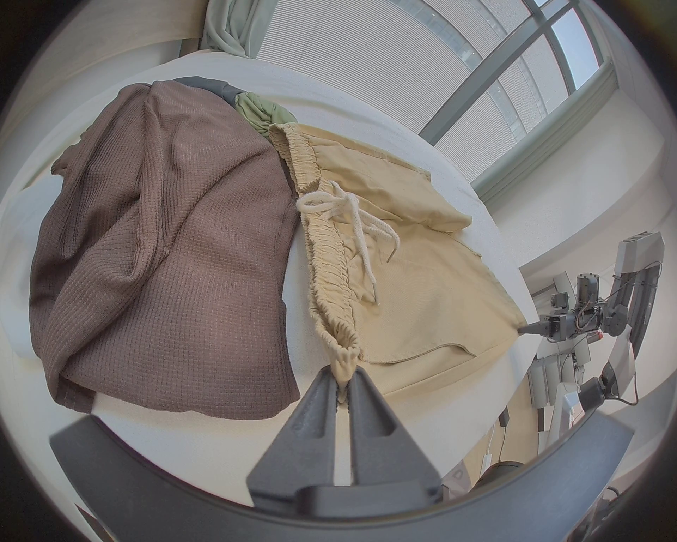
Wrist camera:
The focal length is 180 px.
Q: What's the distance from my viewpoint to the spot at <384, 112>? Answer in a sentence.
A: Along the camera's viewing axis, the spot at <384, 112> is 40.1 inches out.
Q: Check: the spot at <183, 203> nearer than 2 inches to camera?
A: no
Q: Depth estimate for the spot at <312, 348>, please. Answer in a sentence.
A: The distance from the camera to the spot at <312, 348> is 5.5 inches.
